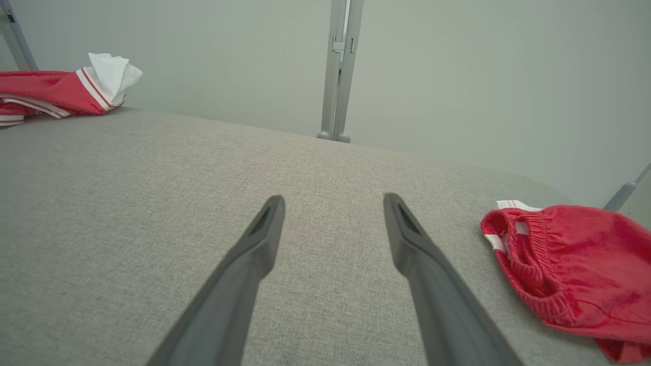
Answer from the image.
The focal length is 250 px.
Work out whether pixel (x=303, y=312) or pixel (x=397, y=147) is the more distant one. pixel (x=397, y=147)
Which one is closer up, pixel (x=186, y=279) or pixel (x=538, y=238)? pixel (x=186, y=279)
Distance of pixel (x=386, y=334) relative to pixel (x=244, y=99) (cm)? 69.7 cm
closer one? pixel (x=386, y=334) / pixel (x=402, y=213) pixel (x=402, y=213)
